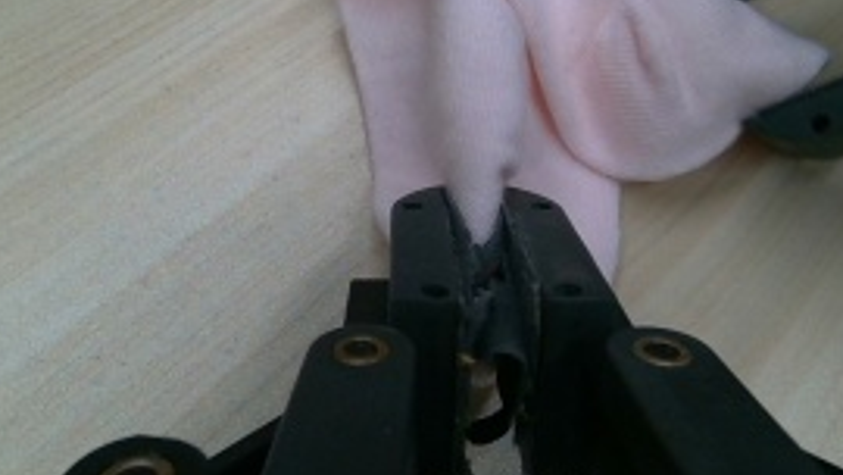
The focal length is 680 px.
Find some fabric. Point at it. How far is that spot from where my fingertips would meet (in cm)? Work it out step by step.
Where the fingertips would meet: at (470, 257), depth ~ 11.4 cm
Fabric: at (566, 67), depth ~ 10.7 cm
Forward = object depth - fingertip depth = 10.7 - 11.4 = -0.7 cm
Right of the fingertips ~ 1.5 cm
Down from the fingertips ~ -3.0 cm
Distance = sqrt(forward**2 + right**2 + down**2) = sqrt((-0.7)**2 + 1.5**2 + (-3.0)**2) = 3.4 cm
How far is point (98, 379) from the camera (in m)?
0.102
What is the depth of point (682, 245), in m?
0.124
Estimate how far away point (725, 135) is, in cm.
11.1
